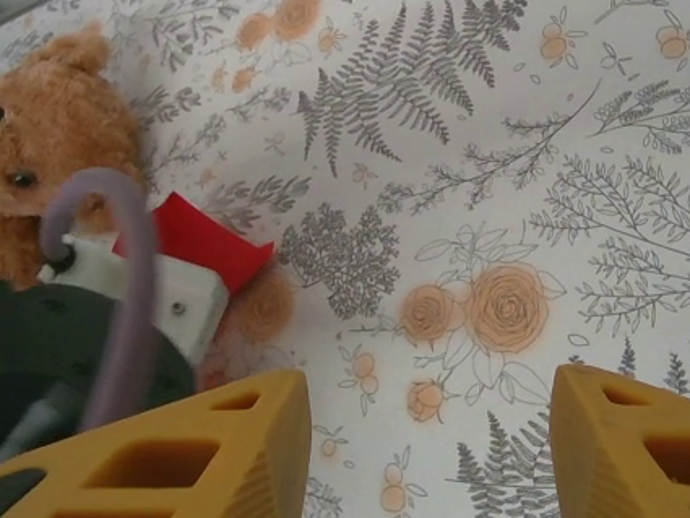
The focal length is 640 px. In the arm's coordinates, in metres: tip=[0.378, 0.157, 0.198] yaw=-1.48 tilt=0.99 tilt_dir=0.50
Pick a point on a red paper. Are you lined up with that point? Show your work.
Red paper: at (192, 237)
Spot straight below the gripper: (687, 428)
Gap right in the image ≈ -0.242 m
Gap up in the image ≈ 0.102 m
Image right, in the arm's axes = (cos(yaw), sin(yaw)) = (cos(-1.48), sin(-1.48)) = (0.091, -0.996)
Image up, in the arm's axes = (-sin(yaw), cos(yaw)) = (0.996, 0.091)
Move = gap right × image right + gap up × image up = -0.242 × (0.091, -0.996) + 0.102 × (0.996, 0.091) = (0.080, 0.250) m
Target = tip + move = (0.378, 0.157) + (0.080, 0.250) = (0.458, 0.407) m
Distance to move = √(0.080² + 0.250²) = 0.262 m
Lined up (within 0.02 m)? 0.262 ≥ 0.02, so no
